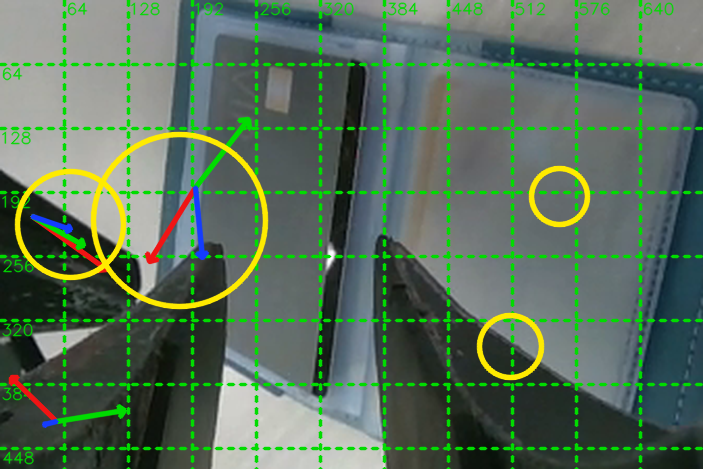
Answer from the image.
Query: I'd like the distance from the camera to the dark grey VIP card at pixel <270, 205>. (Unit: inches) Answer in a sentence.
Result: That's 8.5 inches.
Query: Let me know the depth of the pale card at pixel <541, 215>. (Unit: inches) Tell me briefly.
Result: Estimated at 6.7 inches.
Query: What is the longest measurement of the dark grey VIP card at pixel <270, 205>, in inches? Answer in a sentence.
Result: I'd say 3.4 inches.
